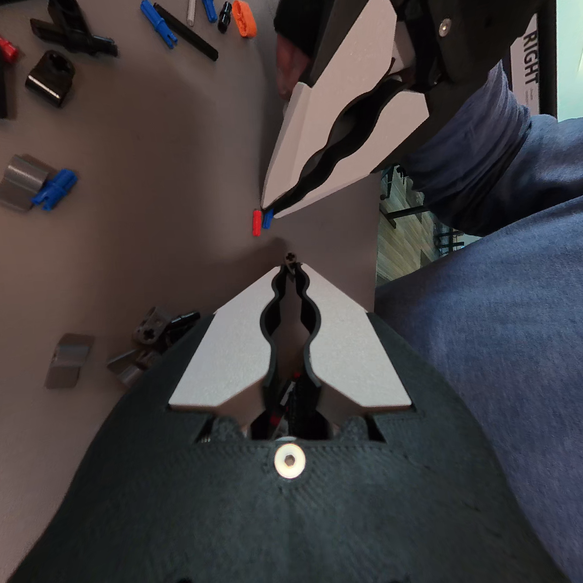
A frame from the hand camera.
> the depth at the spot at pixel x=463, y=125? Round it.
Roughly 0.24 m
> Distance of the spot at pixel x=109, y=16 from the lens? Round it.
Roughly 0.10 m
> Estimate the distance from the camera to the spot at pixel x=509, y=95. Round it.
Roughly 0.24 m
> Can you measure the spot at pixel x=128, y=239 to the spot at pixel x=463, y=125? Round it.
Roughly 0.30 m
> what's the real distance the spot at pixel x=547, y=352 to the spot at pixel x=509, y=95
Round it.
Roughly 0.25 m
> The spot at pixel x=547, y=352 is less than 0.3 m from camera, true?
Yes
